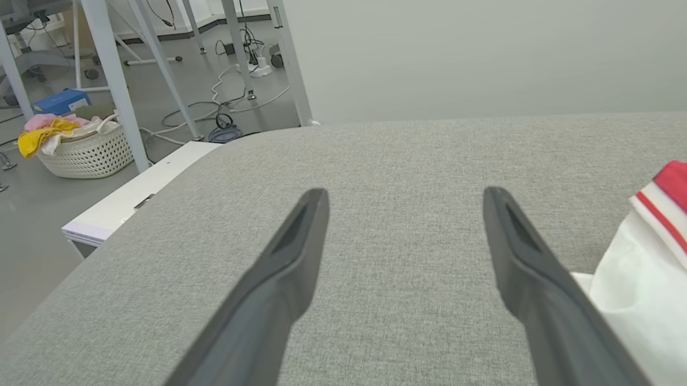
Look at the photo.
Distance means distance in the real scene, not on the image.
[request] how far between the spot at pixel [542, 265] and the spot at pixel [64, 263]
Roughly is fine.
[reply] About 116 centimeters.
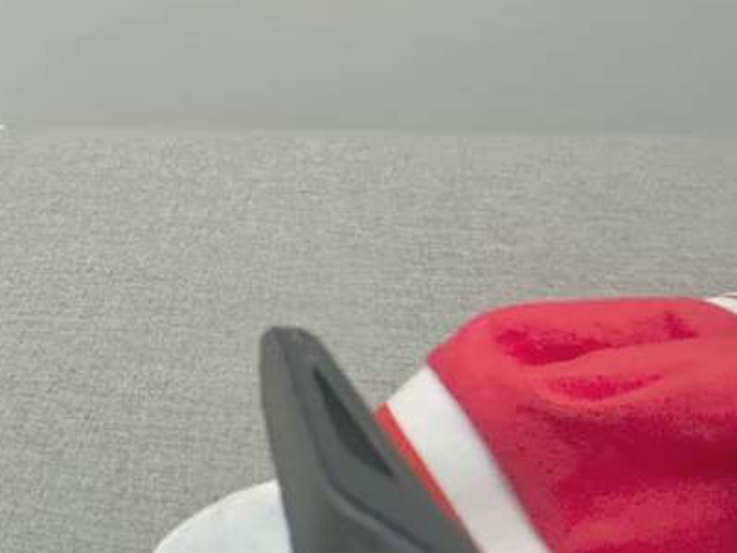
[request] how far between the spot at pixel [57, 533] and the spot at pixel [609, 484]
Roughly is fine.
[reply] About 13 centimeters.
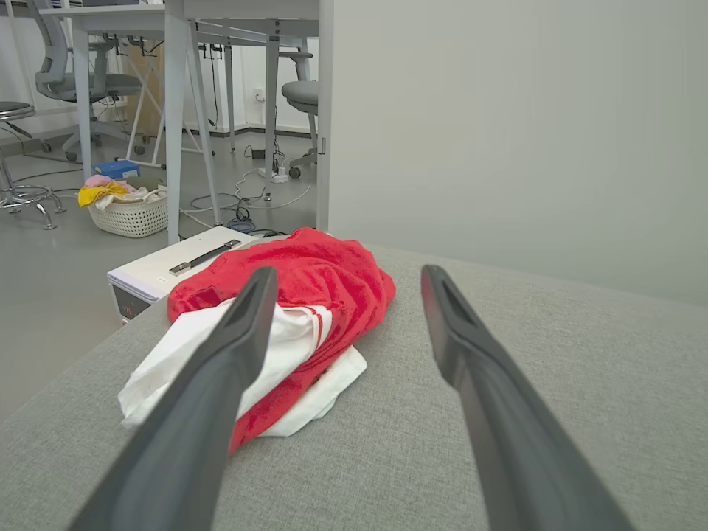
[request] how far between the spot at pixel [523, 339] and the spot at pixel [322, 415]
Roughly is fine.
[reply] About 20 centimeters.
